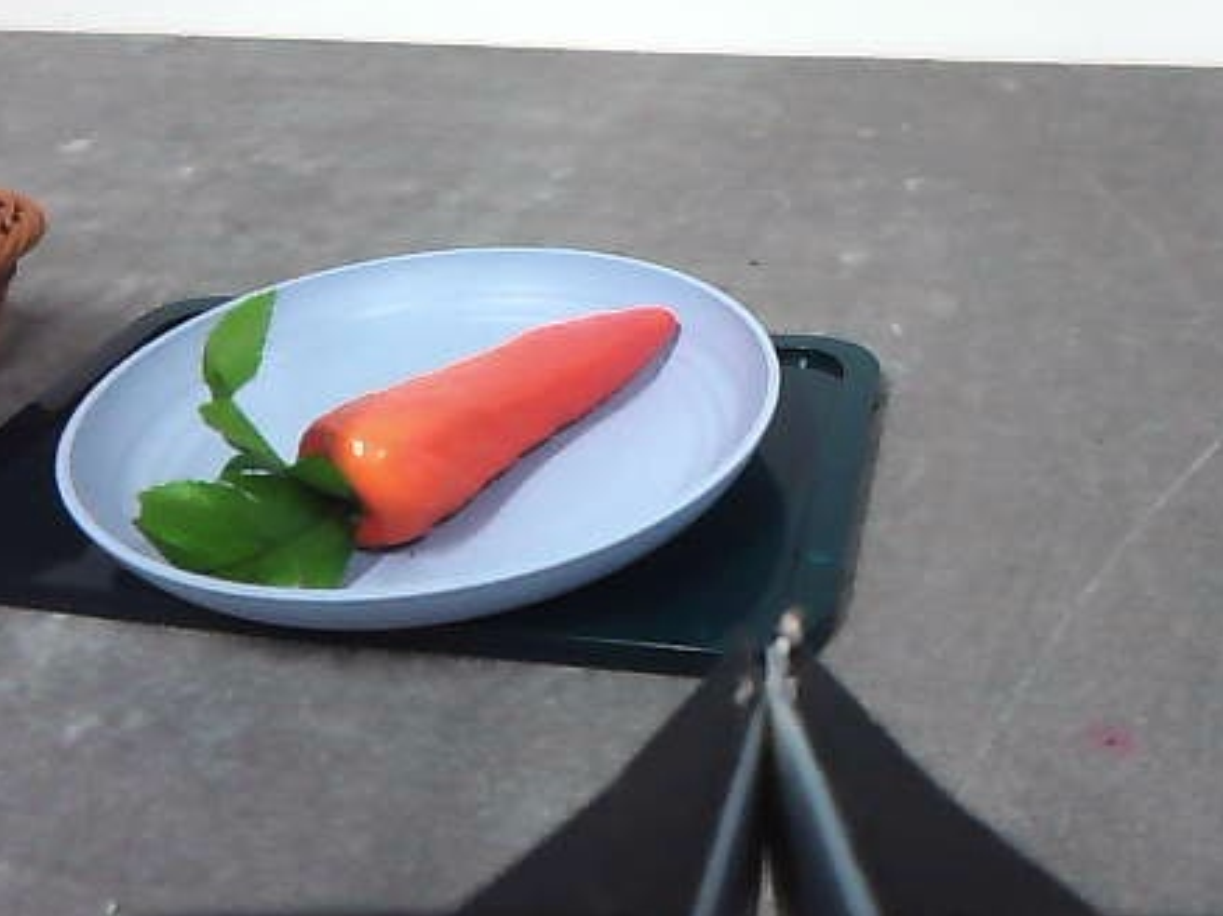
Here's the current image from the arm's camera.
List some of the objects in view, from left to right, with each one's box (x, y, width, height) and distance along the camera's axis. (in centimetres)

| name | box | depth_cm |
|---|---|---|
| light blue plate | [56, 249, 723, 379] | 36.1 |
| orange toy carrot | [299, 307, 380, 240] | 32.1 |

